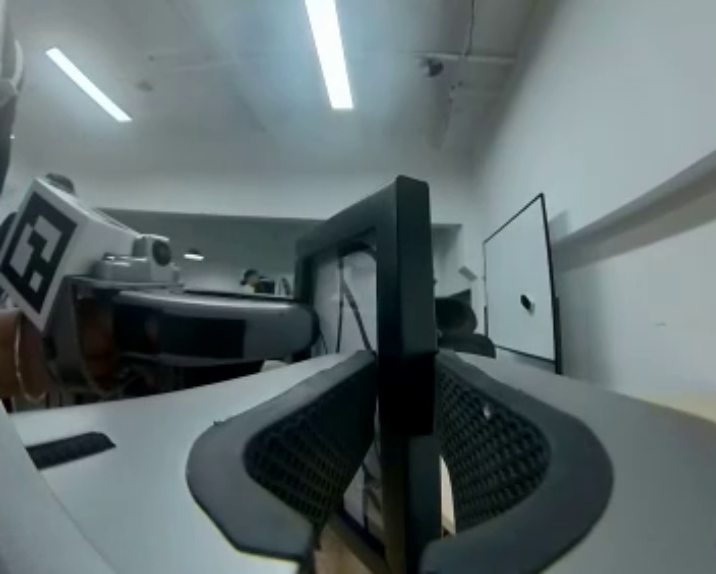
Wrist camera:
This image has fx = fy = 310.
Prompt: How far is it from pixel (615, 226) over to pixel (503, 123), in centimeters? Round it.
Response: Just about 154 centimeters.

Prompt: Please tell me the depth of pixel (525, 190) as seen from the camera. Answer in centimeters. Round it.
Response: 188 centimeters.

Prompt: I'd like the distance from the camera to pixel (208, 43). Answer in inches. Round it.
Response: Estimated at 80 inches.

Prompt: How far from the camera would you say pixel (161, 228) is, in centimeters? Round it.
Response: About 441 centimeters from the camera.

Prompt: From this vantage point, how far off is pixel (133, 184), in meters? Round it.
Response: About 3.74 meters from the camera.

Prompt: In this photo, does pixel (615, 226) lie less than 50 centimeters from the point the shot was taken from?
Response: no

